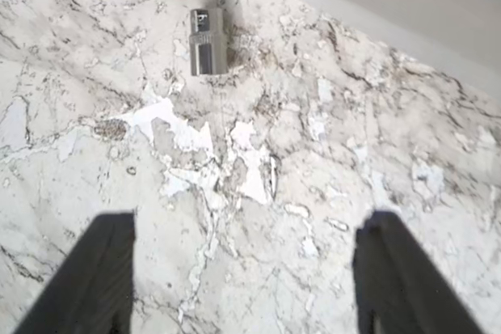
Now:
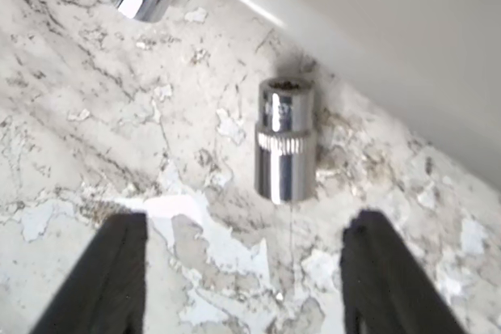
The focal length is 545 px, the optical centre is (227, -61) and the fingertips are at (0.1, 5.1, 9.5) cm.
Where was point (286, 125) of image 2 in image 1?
[203, 27]
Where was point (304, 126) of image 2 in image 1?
[216, 30]
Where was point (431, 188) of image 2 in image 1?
[298, 64]
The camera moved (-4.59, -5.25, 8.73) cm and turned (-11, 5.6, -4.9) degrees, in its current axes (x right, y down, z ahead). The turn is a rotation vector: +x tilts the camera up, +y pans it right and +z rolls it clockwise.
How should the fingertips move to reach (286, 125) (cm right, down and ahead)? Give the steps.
In image 1: (203, 27)
Lens distortion: small
Without the rotation = (203, 27) rotated by (11, -5.6, 4.9) degrees = (147, -83)
Disparity in y = -83 - 125 = -208 px
Pixels from centre = -83 - (-61) = -22 px
Depth = (focal length * move down - pixels from centre * move ahead) / disparity = (545 * (-5.25) - (-22) * 8.73) / (-208) = (-2861.25 - (-192.06)) / (-208) = -2669.19 / (-208) = 12.8 cm
Right of the camera ~ 1.4 cm
Down from the camera ~ 4.1 cm
From the fingertips = (right, down, depth) - fingertips = (1.4, 4.1, 12.8) - (0.1, 5.1, 9.5) = (1.3, -1.0, 3.3) cm
Is that point where the fingertips would close? no
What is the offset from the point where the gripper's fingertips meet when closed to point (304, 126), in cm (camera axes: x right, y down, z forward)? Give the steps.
In image 1: (216, 30)
Lens distortion: small
Without the rotation = (216, 30) rotated by (11, -5.6, 4.9) degrees = (160, -79)
Disparity in y = -79 - 126 = -205 px
Pixels from centre = -79 - (-61) = -18 px
Depth = (focal length * move down - pixels from centre * move ahead) / disparity = (545 * (-5.25) - (-18) * 8.73) / (-205) = (-2861.25 - (-157.14)) / (-205) = -2704.11 / (-205) = 13.2 cm
Right of the camera ~ 1.9 cm
Down from the camera ~ 4.2 cm
From the fingertips = (right, down, depth) - fingertips = (1.9, 4.2, 13.2) - (0.1, 5.1, 9.5) = (1.8, -0.9, 3.7) cm
Is that point where the fingertips would close? no
